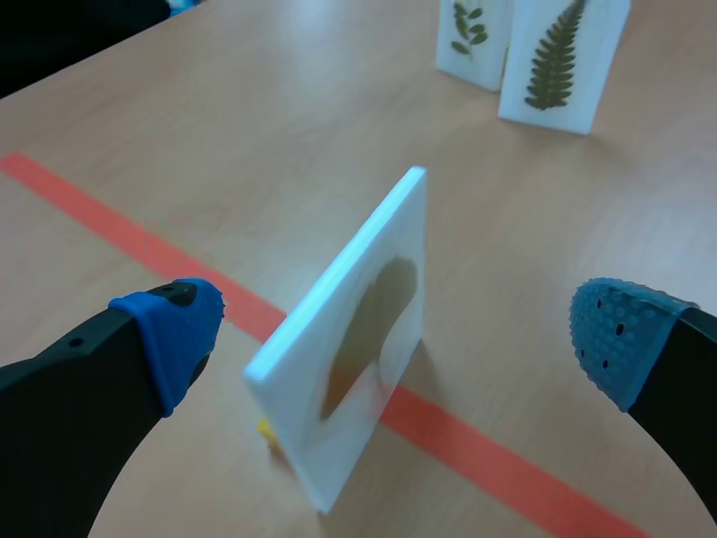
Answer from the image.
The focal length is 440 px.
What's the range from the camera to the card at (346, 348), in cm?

12.6

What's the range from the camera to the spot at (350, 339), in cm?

12.6

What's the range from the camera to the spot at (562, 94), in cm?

29.1

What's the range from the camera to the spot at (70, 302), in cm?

23.9

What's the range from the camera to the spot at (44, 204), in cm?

29.3

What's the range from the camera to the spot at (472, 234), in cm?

24.8

